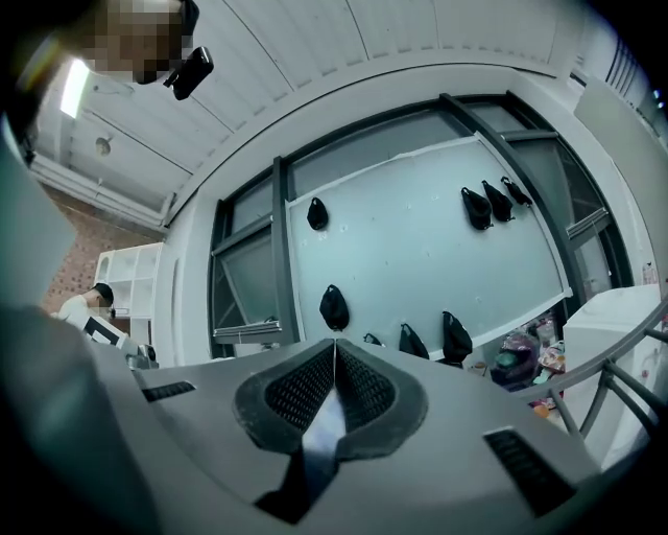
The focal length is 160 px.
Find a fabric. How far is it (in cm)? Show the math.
Position in the image: (335, 312)
Edge pixels: (325, 292), (344, 329)
Size in the image = √((344 − 325)² + (329 − 292)²) = 42 px
Physical size ≈ 22.5 cm
Distance = focal length × physical size ÷ size in the image = 160 × 22.5 ÷ 42 = 85.7 cm
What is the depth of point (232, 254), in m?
1.415
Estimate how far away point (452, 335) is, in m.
0.592
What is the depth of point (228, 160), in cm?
127.5
